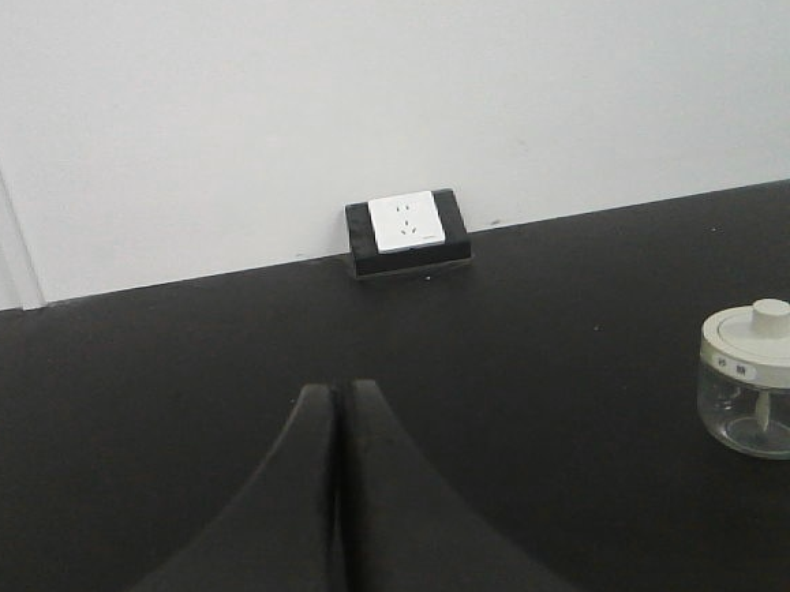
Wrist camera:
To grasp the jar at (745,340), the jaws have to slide right.
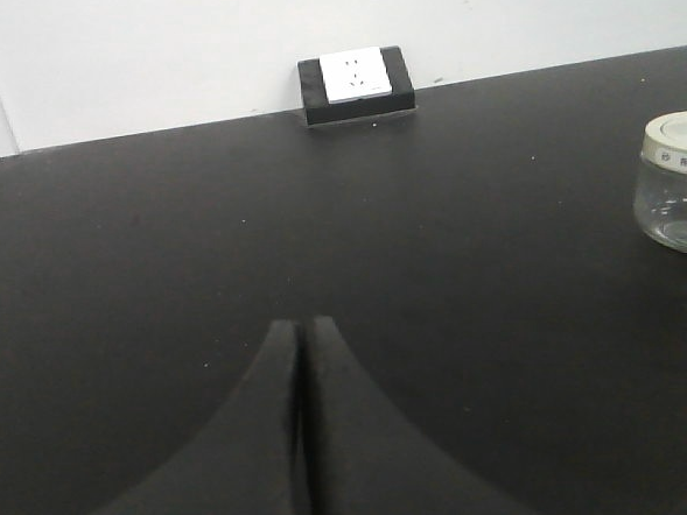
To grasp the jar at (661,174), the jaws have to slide right.
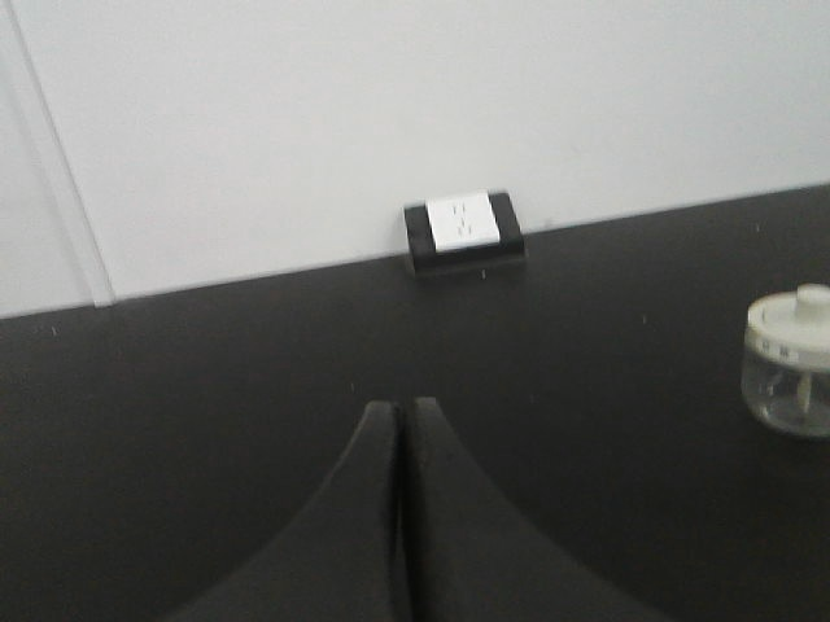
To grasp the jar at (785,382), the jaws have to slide right.
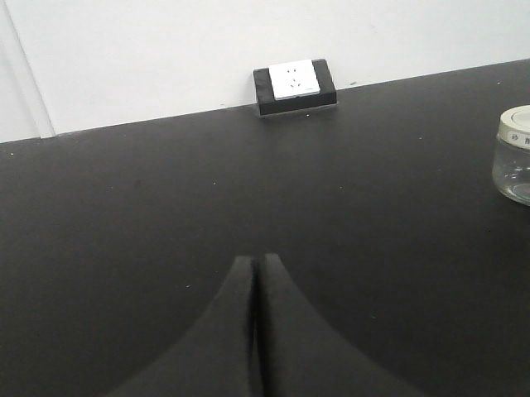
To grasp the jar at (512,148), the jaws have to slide right.
